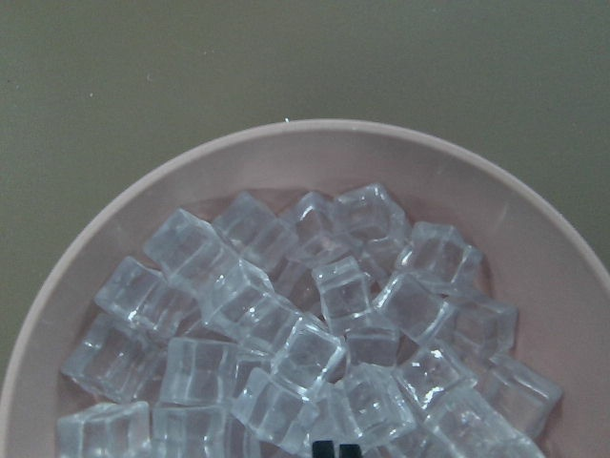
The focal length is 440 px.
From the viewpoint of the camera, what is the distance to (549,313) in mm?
167

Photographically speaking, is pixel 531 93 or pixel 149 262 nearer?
pixel 149 262

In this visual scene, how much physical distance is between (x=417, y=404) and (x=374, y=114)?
14.8cm

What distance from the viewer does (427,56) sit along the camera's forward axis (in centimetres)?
24.4

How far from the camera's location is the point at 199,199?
0.162 metres

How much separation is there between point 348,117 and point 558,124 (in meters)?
0.114

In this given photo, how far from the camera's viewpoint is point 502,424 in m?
0.163

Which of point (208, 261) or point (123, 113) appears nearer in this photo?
point (208, 261)

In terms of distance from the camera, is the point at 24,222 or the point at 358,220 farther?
the point at 24,222

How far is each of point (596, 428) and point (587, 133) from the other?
158 mm

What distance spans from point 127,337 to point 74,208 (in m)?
0.108

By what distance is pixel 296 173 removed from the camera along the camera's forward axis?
16.6 centimetres

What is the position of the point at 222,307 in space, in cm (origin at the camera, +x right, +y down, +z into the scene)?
(-3.1, 2.8, 16.5)

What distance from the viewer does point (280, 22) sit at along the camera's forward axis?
0.808 feet

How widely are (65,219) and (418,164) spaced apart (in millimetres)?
186

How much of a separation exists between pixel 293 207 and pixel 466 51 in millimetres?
145

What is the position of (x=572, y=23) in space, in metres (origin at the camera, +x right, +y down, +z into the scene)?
(0.149, -0.116, 0.246)

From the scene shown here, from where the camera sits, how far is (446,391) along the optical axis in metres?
0.171

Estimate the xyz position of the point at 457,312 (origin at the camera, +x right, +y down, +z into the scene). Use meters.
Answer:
(0.061, 0.032, 0.178)

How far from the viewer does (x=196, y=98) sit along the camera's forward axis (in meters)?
0.243

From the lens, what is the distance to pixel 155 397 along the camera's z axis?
16.6cm
